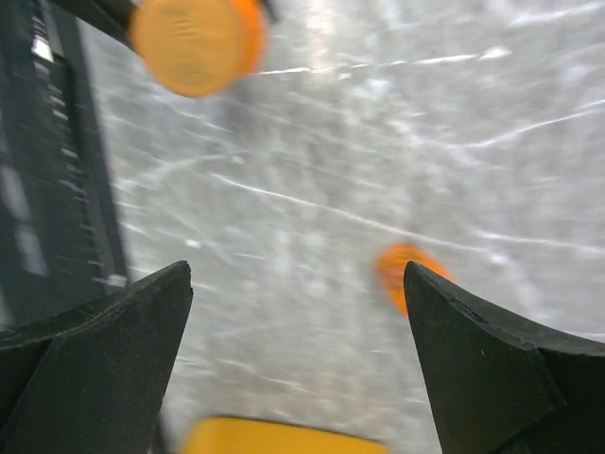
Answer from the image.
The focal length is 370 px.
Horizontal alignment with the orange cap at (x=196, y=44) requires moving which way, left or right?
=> left
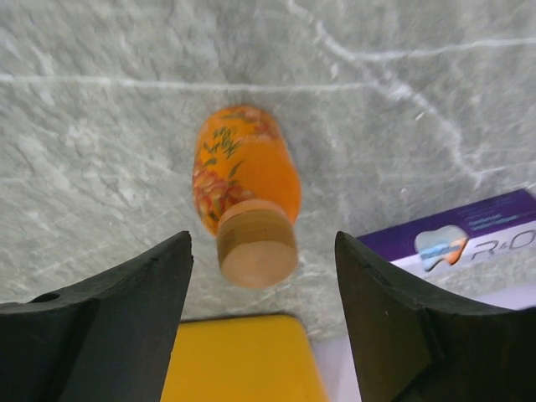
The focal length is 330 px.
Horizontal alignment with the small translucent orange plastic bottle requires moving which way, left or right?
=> left
